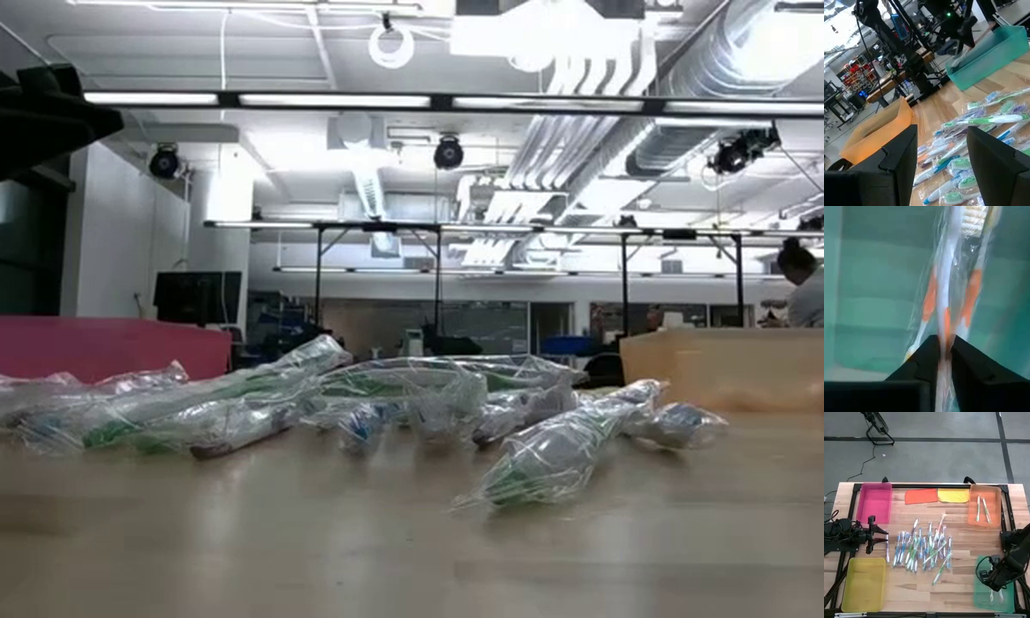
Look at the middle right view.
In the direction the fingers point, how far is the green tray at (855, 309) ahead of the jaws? 7.9 cm
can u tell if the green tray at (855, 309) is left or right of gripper left
